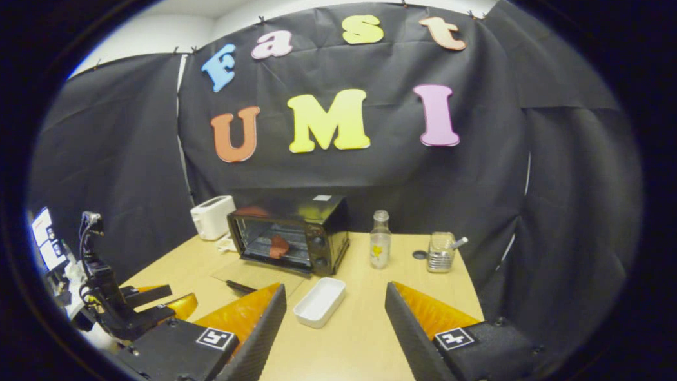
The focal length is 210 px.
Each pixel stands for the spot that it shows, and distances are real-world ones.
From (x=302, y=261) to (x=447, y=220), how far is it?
2.098ft

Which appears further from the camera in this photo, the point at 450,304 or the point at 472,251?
the point at 472,251

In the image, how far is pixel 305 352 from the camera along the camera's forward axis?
277 millimetres

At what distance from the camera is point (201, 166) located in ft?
3.109

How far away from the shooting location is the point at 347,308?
41.4 cm

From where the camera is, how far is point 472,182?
748mm

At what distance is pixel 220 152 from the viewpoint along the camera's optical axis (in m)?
0.934

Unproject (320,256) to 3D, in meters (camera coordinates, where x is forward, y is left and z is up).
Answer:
(0.531, 0.049, -0.202)

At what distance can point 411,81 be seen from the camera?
28.54 inches

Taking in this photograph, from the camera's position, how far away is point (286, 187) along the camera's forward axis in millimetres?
939

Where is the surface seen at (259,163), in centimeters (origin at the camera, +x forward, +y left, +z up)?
(93.9, 38.0, 15.4)

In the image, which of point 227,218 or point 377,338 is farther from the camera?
point 227,218

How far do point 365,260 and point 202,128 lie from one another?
1.104 m

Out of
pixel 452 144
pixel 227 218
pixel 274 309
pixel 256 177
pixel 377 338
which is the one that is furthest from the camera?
pixel 256 177

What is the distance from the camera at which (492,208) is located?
2.428 feet

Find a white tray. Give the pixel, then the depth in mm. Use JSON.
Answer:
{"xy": [320, 302], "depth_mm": 417}

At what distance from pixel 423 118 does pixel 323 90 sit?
1.470 ft

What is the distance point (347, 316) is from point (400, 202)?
0.589 meters
